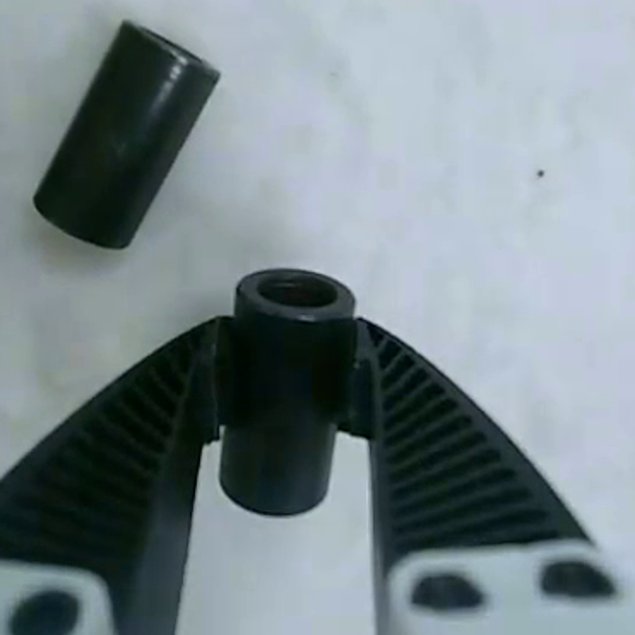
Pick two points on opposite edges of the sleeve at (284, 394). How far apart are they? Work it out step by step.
True span ≈ 4.0 cm
Edge pixels: (265, 513), (305, 270)
Span in the image = sqrt((305 - 265)^2 + (513 - 270)^2) = 246 px
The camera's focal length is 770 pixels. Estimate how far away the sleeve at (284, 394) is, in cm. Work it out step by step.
Depth = focal length * true span / span in the image = 770 * 4.0 / 246 = 12.5 cm
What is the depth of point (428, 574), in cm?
7.6
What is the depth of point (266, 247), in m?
0.14
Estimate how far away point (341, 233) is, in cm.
14.2
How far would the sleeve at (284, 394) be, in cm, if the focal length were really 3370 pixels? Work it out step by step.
Depth = focal length * true span / span in the image = 3370 * 4.0 / 246 = 54.8 cm
